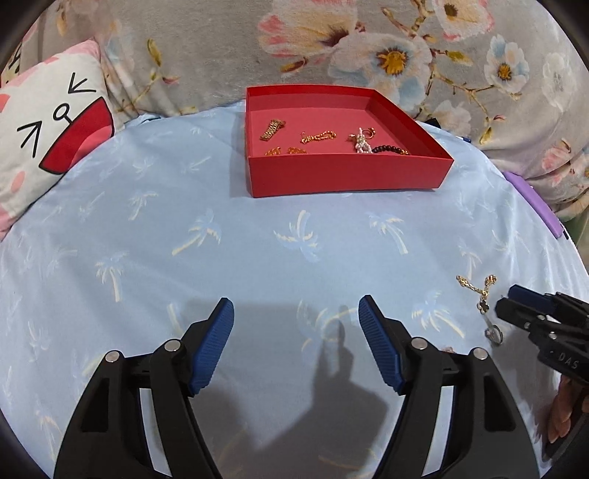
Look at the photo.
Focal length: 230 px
depth order point column 202, row 210 vs point column 212, row 280 - farther - point column 202, row 210
farther object (point column 406, row 91 | point column 395, row 333) - point column 406, row 91
viewer distance to point column 434, row 127 - 40 centimetres
depth to point column 114, row 142 - 28 centimetres
